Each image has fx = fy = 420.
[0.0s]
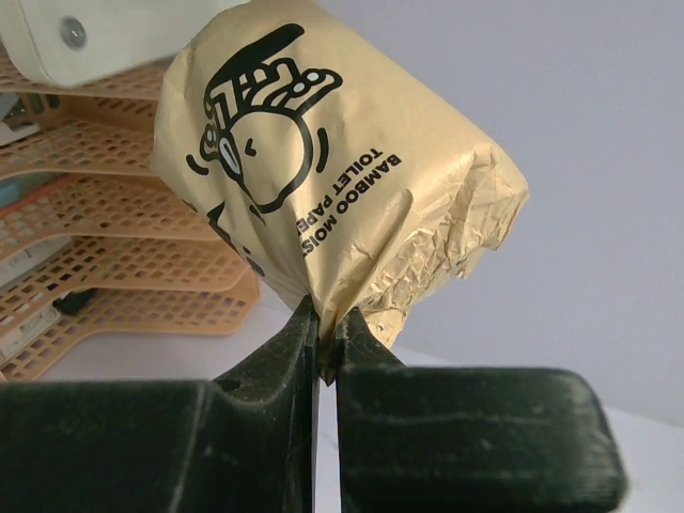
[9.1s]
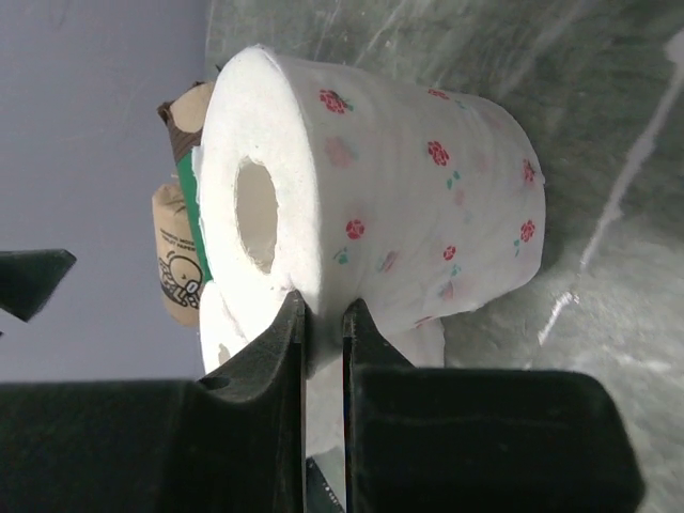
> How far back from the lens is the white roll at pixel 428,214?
roughly 14.1 centimeters
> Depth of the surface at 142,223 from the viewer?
roughly 60.4 centimeters
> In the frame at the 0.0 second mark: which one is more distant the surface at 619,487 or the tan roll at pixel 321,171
the tan roll at pixel 321,171
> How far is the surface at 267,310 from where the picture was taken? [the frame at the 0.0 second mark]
roughly 64.3 centimeters
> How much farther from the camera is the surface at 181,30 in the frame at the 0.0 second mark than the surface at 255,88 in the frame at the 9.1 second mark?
9.1 centimeters
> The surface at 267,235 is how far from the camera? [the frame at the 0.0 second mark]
roughly 13.5 centimeters
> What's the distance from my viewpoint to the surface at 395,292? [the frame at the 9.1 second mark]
roughly 14.6 centimeters
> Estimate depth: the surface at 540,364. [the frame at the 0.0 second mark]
roughly 52.6 centimeters
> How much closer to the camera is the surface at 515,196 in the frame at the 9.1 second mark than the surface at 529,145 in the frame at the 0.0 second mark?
23.2 centimeters
